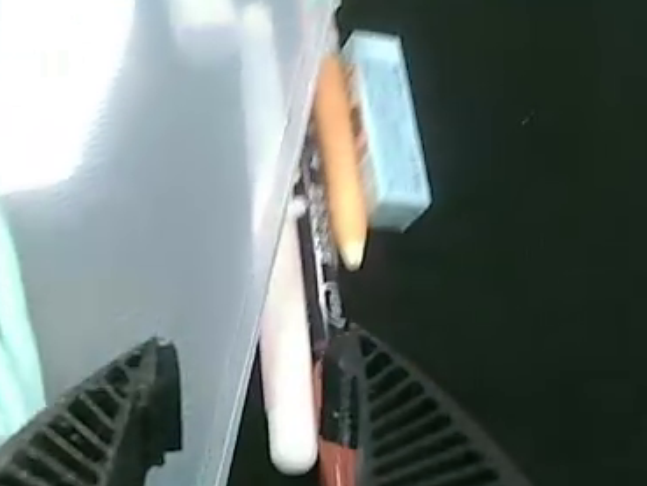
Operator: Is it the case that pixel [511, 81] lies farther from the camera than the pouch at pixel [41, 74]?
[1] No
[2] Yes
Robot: [2] Yes
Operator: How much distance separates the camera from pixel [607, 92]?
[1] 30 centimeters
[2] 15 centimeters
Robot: [1] 30 centimeters
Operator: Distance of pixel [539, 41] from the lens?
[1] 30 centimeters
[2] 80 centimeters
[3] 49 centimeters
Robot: [1] 30 centimeters
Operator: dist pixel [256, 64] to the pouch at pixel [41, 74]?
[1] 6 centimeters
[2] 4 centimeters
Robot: [1] 6 centimeters
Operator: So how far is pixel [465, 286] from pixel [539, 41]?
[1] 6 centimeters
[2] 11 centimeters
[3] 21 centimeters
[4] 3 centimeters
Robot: [2] 11 centimeters
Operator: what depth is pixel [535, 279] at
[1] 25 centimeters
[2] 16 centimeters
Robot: [1] 25 centimeters
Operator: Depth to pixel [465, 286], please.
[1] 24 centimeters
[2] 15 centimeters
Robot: [1] 24 centimeters
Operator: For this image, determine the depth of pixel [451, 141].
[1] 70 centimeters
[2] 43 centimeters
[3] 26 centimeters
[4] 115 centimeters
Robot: [3] 26 centimeters
